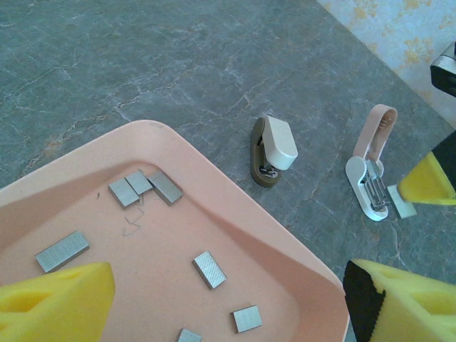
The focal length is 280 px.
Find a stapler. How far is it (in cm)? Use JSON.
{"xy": [273, 146], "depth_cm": 22.7}
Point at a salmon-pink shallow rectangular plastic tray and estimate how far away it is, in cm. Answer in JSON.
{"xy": [274, 274], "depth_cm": 20.0}
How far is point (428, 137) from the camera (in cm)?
41.6
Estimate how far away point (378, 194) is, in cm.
27.7
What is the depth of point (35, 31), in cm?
25.8
